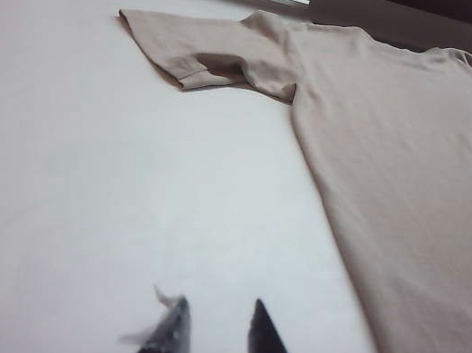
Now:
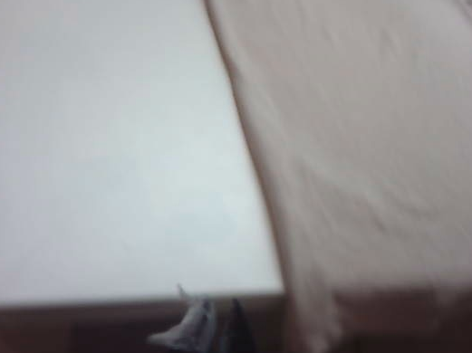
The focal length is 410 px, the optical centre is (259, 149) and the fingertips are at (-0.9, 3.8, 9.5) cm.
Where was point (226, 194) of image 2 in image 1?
[327, 309]
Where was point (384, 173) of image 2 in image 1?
out of view
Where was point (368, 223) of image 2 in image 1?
out of view
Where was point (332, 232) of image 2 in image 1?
[436, 351]
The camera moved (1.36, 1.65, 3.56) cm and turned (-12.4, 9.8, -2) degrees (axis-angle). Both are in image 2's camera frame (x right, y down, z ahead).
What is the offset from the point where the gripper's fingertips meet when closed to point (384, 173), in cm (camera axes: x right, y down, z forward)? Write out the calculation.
In image 1: out of view, so can't triangulate
Depth by eye ≈ 31.0 cm
Right of the camera = (x − centre x) × depth ÷ focal length = (384 − 259) × 31.0 ÷ 410 = 9.5 cm
Down from the camera = (y − centre y) × depth ÷ focal length = (173 − 149) × 31.0 ÷ 410 = 1.8 cm
From the fingertips = (right, down, depth) − fingertips = (9.5, 1.8, 31.0) − (-0.9, 3.8, 9.5) = (10.4, -2.0, 21.5) cm
Between the fingers? no
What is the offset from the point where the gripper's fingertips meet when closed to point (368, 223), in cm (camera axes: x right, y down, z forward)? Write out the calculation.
In image 1: out of view, so can't triangulate
Depth by eye ≈ 26.6 cm
Right of the camera = (x − centre x) × depth ÷ focal length = (368 − 259) × 26.6 ÷ 410 = 7.1 cm
Down from the camera = (y − centre y) × depth ÷ focal length = (223 − 149) × 26.6 ÷ 410 = 4.8 cm
From the fingertips = (right, down, depth) − fingertips = (7.1, 4.8, 26.6) − (-0.9, 3.8, 9.5) = (8.0, 1.0, 17.1) cm
Between the fingers? no
